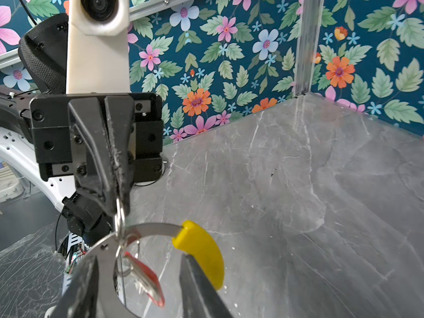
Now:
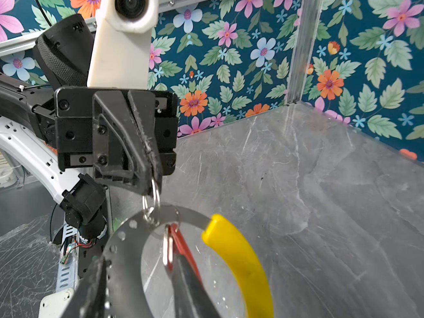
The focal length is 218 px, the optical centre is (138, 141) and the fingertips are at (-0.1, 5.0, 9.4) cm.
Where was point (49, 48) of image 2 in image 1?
[31, 50]
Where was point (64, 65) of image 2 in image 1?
[47, 67]
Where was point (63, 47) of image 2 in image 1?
[47, 48]
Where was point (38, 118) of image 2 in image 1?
[28, 124]
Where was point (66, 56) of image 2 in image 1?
[51, 57]
